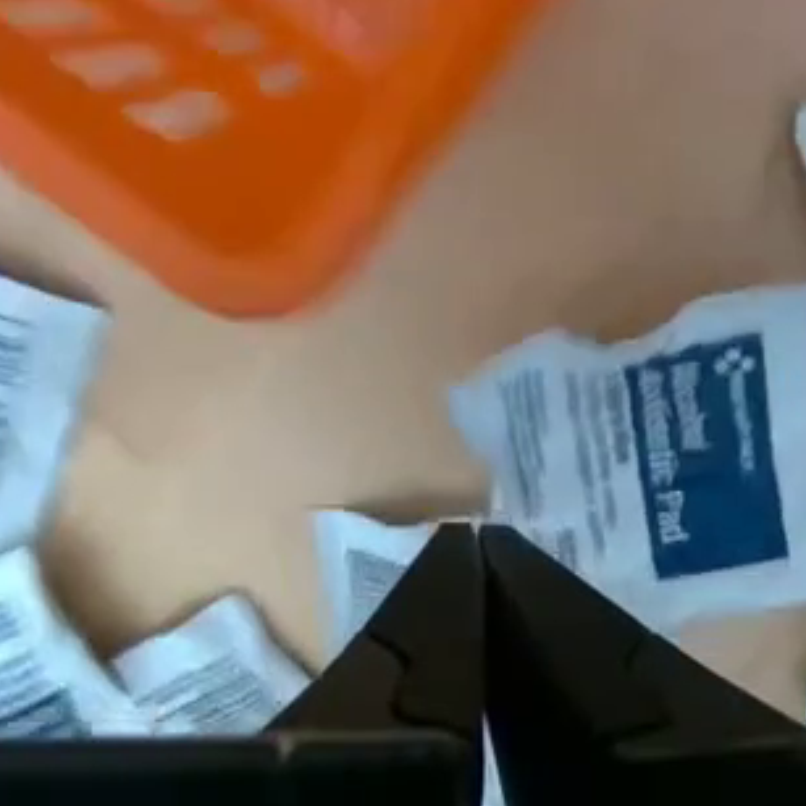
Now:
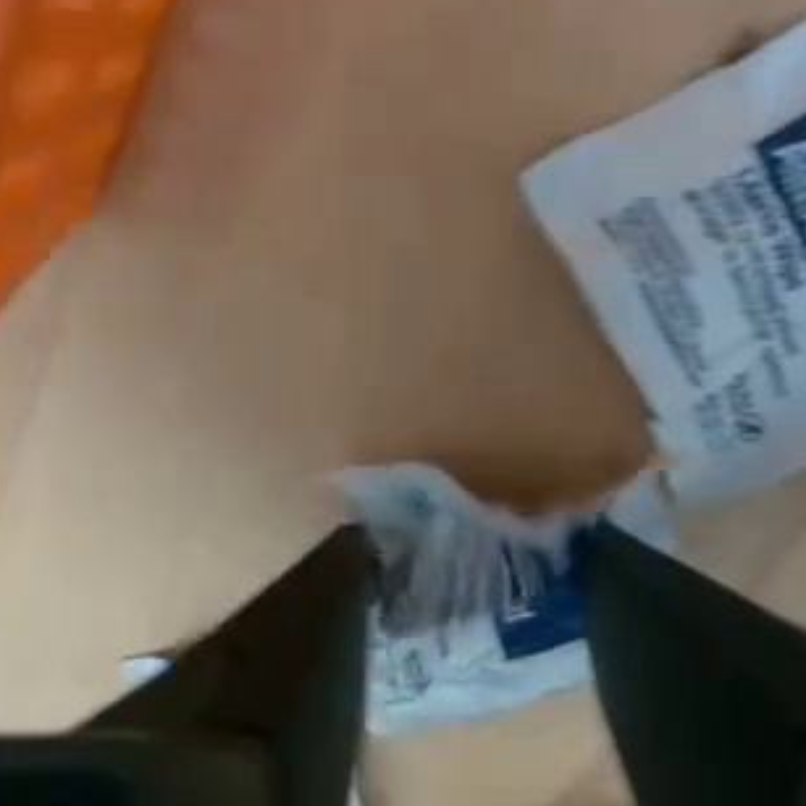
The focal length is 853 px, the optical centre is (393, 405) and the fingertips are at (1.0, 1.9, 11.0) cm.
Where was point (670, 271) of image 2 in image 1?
out of view
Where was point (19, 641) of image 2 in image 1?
[215, 474]
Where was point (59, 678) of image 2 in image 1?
[238, 522]
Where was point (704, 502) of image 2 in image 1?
out of view
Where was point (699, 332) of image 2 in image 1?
out of view
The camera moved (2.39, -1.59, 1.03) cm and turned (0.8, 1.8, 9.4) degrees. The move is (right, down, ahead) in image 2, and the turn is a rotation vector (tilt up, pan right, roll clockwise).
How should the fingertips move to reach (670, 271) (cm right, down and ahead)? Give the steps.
Same point in image 1: out of view, so can't triangulate
Depth by eye ≈ 9.1 cm
Right of the camera = (x − centre x) × depth ÷ focal length = (670 − 393) × 9.1 ÷ 853 = 3.0 cm
Down from the camera = (y − centre y) × depth ÷ focal length = (271 − 405) × 9.1 ÷ 853 = -1.4 cm
From the fingertips = (right, down, depth) − fingertips = (3.0, -1.4, 9.1) − (1.0, 1.9, 11.0) = (2.0, -3.3, -1.9) cm
Between the fingers? no
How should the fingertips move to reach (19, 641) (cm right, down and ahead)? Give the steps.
Same point in image 1: (215, 474)
Lens distortion: small
With the camera's turn undone = (215, 474) rotated by (-0.8, -1.8, -9.4) degrees = (201, 517)
Parallax in x = 201 − 19 = 182 px
Pixels from centre = 201 − 393 = -192 px
Depth = (focal length × move right − pixels from centre × move ahead) ÷ parallax = (853 × 2.39 − (-192) × 1.03) ÷ 182 = (2038.67 − (-197.76)) ÷ 182 = 2236.43 ÷ 182 = 12.3 cm
Right of the camera = (x − centre x) × depth ÷ focal length = (19 − 393) × 12.3 ÷ 853 = -5.4 cm
Down from the camera = (y − centre y) × depth ÷ focal length = (641 − 405) × 12.3 ÷ 853 = 3.4 cm
From the fingertips = (right, down, depth) − fingertips = (-5.4, 3.4, 12.3) − (1.0, 1.9, 11.0) = (-6.4, 1.5, 1.3) cm
Between the fingers? no
